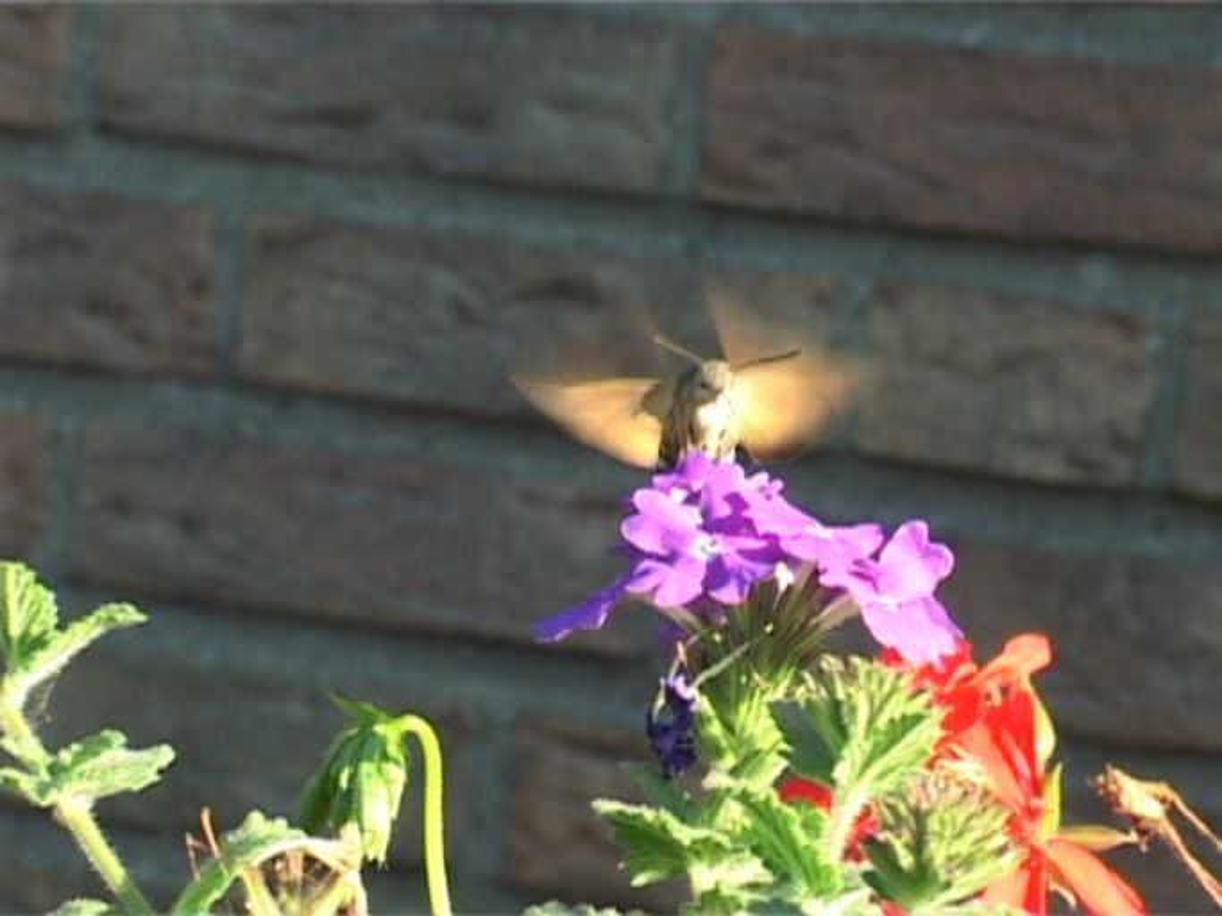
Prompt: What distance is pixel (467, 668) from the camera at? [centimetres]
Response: 141.8 cm

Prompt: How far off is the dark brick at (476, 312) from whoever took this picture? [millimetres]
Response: 1394 mm

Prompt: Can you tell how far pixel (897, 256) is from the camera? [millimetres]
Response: 1359 mm

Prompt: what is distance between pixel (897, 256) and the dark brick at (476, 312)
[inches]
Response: 5.8 in

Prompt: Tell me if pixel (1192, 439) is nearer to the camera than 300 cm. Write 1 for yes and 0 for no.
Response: 1

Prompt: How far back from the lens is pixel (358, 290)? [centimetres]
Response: 140.5 cm

